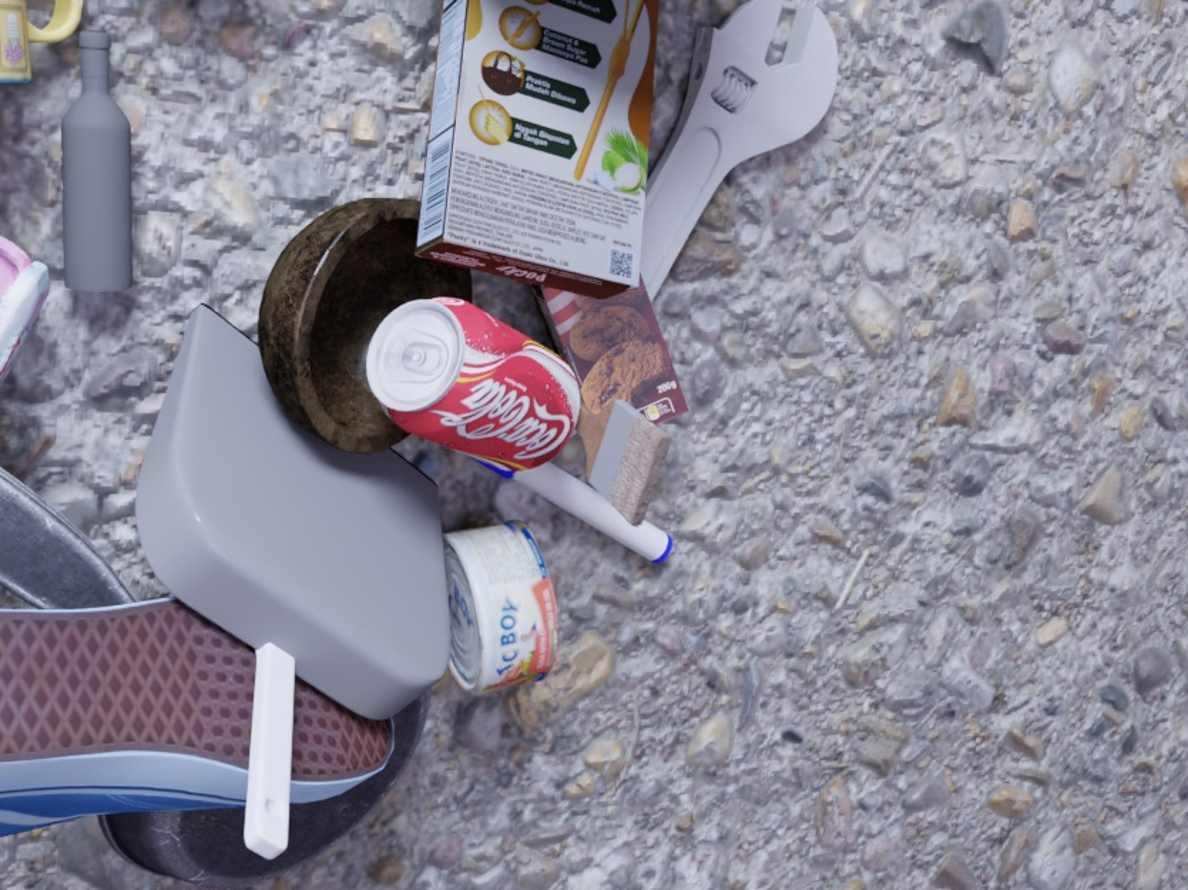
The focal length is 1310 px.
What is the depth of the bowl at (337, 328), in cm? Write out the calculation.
Endpoints: (415, 199), (309, 431)
True span ~ 12.2 cm
Span in pixels = sqrt((415 - 309)**2 + (431 - 199)**2) = 255 px
Distance = focal length * true span / span in pixels = 1310 * 12.2 / 255 = 62.7 cm
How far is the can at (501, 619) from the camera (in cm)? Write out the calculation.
Endpoints: (500, 523), (507, 689)
True span ~ 8.7 cm
Span in pixels = sqrt((507 - 500)**2 + (689 - 523)**2) = 166 px
Distance = focal length * true span / span in pixels = 1310 * 8.7 / 166 = 68.7 cm
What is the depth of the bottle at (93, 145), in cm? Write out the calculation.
Endpoints: (93, 29), (98, 293)
True span ~ 11.8 cm
Span in pixels = sqrt((98 - 93)**2 + (293 - 29)**2) = 264 px
Distance = focal length * true span / span in pixels = 1310 * 11.8 / 264 = 58.6 cm
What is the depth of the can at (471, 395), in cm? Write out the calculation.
Endpoints: (376, 328), (568, 441)
True span ~ 10.4 cm
Span in pixels = sqrt((568 - 376)**2 + (441 - 328)**2) = 223 px
Distance = focal length * true span / span in pixels = 1310 * 10.4 / 223 = 61.1 cm
